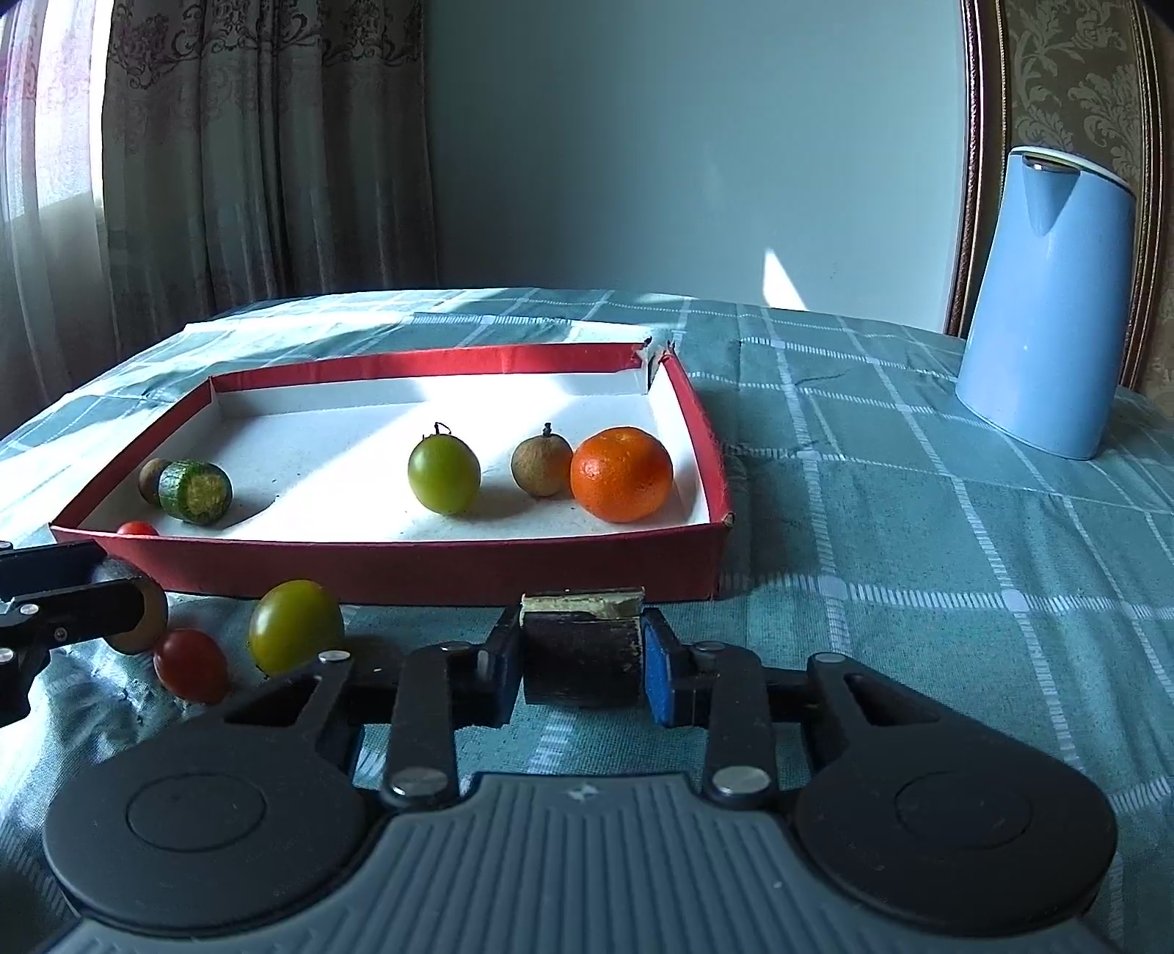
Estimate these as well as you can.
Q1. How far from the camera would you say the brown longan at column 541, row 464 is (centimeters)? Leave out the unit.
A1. 24.5

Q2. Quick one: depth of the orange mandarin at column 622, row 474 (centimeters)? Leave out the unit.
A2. 22.1

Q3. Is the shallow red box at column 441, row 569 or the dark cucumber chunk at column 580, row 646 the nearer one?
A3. dark cucumber chunk

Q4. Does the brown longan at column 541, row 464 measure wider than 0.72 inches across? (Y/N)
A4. Y

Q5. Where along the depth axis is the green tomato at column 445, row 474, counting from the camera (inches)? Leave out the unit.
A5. 9.1

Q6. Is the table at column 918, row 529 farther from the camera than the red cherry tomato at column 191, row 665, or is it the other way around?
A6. table

